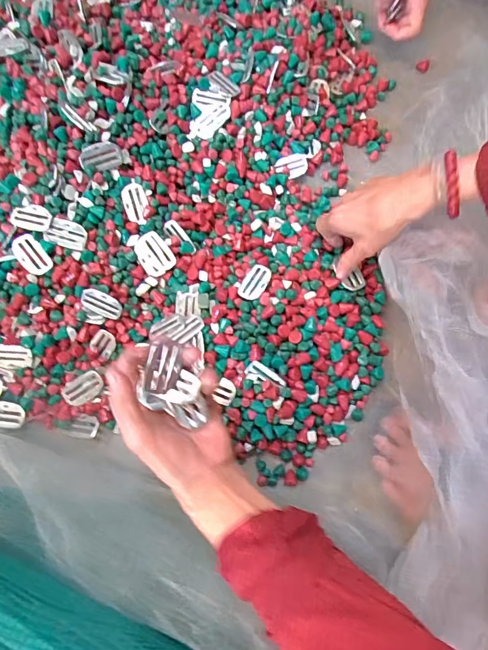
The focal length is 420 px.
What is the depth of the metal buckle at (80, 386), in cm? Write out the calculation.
Endpoints: (65, 401), (103, 377)
Actual span ≈ 5.1 cm
Apparent span = √((103 - 65)² + (401 - 377)²) = 45 px
Depth = focal length · actual span / apparent span = 420 · 5.1 / 45 = 47.6 cm
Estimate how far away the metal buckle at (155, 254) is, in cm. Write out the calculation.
Endpoints: (141, 236), (166, 272)
Actual span ≈ 5.2 cm
Apparent span = √((166 - 141)² + (272 - 236)²) = 44 px
Depth = focal length · actual span / apparent span = 420 · 5.2 / 44 = 49.6 cm
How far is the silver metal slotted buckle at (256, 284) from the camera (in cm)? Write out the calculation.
Endpoints: (265, 266), (244, 299)
Actual span ≈ 4.6 cm
Apparent span = √((265 - 244)² + (299 - 266)²) = 39 px
Depth = focal length · actual span / apparent span = 420 · 4.6 / 39 = 49.5 cm
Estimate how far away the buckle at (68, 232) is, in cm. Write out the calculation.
Endpoints: (45, 232), (85, 245)
Actual span ≈ 4.7 cm
Apparent span = √((85 - 45)² + (245 - 232)²) = 42 px
Depth = focal length · actual span / apparent span = 420 · 4.7 / 42 = 47.0 cm
